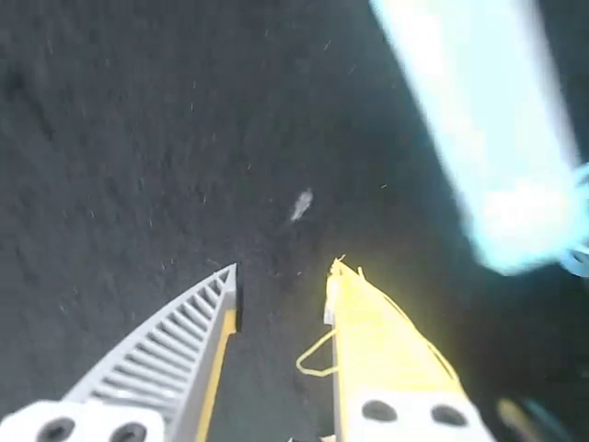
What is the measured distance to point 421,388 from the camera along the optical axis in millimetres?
78

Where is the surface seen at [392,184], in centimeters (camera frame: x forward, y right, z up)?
(21.5, 5.6, 1.6)

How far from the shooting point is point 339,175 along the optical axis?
0.216 m

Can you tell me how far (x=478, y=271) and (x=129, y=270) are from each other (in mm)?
186

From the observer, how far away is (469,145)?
0.688ft

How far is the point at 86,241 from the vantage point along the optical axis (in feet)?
0.762

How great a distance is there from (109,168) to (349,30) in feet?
0.474

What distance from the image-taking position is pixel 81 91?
22.5cm

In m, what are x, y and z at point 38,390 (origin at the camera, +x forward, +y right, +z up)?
(0.247, -0.145, -0.103)

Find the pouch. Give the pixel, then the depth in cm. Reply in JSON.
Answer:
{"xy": [488, 129], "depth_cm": 20.8}

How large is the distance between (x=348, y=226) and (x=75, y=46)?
0.565 feet

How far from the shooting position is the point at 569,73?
0.202 meters

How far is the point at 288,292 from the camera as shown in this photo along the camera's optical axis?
0.225 m

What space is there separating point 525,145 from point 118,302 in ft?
0.751

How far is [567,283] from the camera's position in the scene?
0.212 meters
